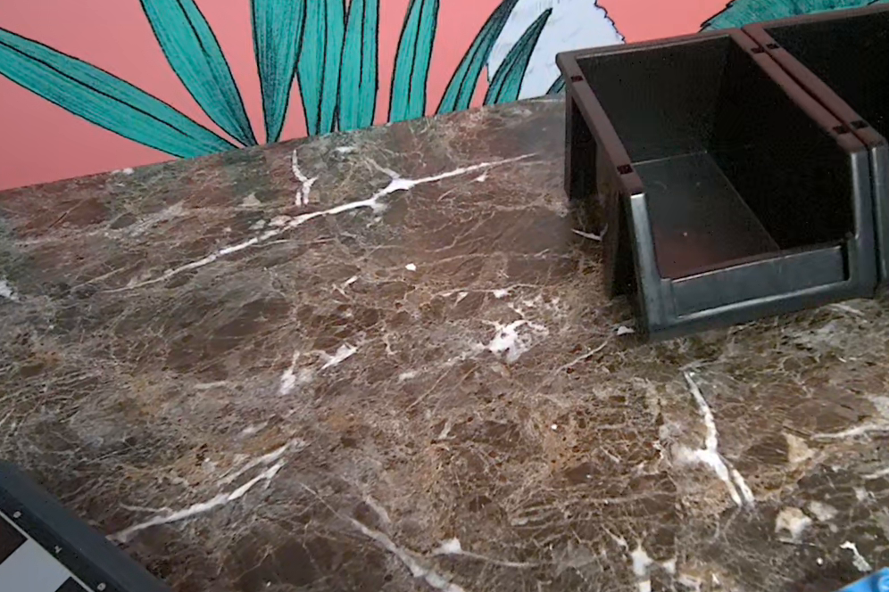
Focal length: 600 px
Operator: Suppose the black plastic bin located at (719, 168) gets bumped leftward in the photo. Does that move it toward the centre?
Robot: yes
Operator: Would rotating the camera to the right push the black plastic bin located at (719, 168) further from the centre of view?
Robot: no
